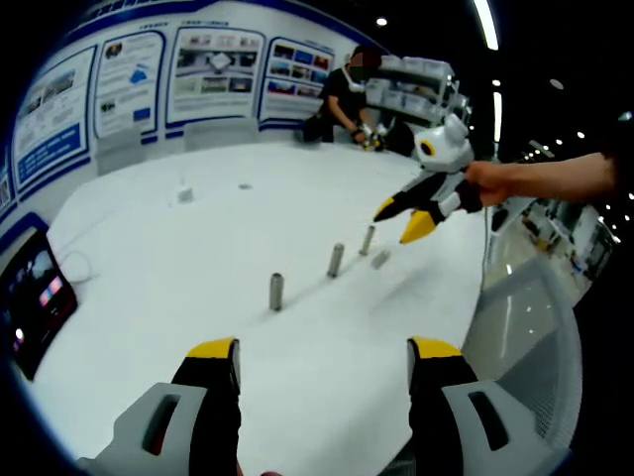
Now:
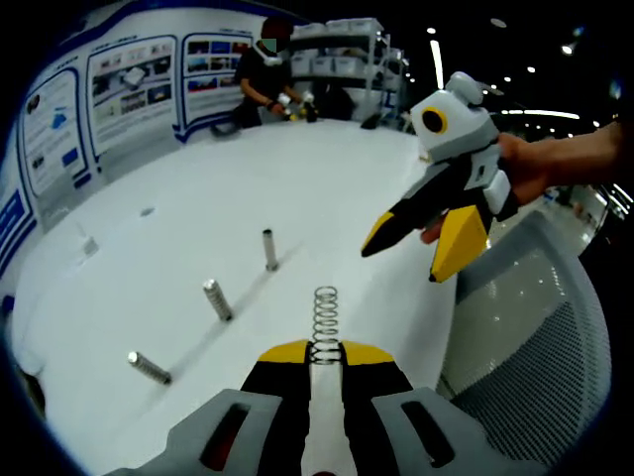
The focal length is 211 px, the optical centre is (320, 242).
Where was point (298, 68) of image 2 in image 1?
[372, 97]
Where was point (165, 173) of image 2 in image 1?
[253, 160]
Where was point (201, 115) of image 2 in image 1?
[274, 116]
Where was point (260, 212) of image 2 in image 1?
[349, 216]
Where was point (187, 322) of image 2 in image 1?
[298, 272]
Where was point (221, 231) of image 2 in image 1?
[320, 220]
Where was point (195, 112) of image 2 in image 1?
[269, 112]
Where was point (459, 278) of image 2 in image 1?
[480, 295]
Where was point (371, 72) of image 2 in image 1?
[438, 115]
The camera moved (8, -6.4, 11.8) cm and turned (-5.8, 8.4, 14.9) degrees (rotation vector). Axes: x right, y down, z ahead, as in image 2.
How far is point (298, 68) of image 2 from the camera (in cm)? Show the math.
Same point in image 1: (372, 97)
Lens distortion: too large to triangulate
Depth by eye ≈ 198.2 cm
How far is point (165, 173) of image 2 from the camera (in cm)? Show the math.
Same point in image 1: (253, 160)
Lens distortion: too large to triangulate
Depth by eye ≈ 55.1 cm
